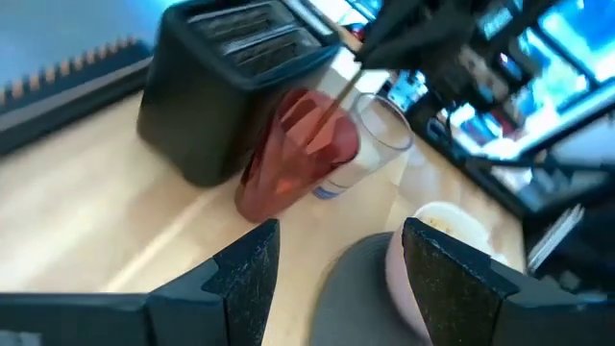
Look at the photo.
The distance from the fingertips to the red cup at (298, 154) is 17.3 centimetres.
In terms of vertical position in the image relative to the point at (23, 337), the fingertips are further up.
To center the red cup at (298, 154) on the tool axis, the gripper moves 2.1 centimetres to the left and 2.1 centimetres down.
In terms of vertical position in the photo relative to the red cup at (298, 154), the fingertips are further down.
